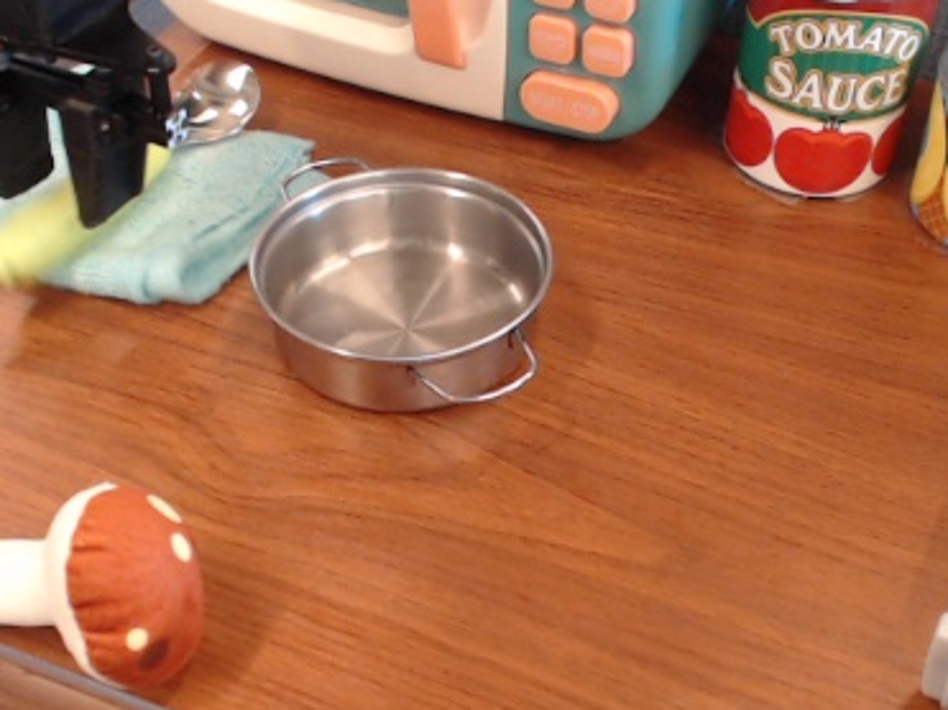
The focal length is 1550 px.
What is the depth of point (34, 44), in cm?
48.4
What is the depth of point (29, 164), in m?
0.543
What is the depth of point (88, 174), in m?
0.507
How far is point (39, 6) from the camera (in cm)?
47.5
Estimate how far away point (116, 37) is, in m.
0.490
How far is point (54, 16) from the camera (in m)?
0.481
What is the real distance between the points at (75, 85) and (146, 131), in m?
0.031
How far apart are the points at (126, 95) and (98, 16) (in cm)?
2.8
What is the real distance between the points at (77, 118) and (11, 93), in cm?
3.8
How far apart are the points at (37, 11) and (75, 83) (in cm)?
3.2
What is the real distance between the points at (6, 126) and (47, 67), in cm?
3.0
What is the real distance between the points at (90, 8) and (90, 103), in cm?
3.2
